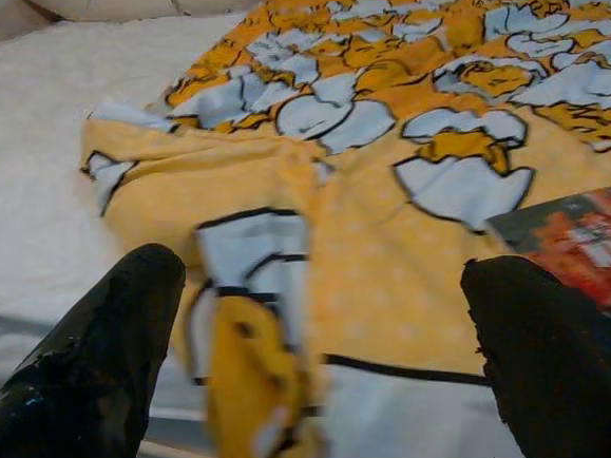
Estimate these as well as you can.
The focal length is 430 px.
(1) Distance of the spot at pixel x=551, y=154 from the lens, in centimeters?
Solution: That's 43.6 cm.
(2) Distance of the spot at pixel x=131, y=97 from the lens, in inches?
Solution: 28.5 in or so.
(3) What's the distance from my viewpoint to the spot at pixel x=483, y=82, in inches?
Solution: The camera is 24.4 in from the spot at pixel x=483, y=82.
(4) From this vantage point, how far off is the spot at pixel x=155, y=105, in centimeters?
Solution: About 66.1 cm from the camera.
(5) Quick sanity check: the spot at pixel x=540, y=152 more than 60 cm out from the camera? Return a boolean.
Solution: False
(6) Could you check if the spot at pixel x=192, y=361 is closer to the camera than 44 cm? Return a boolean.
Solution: True
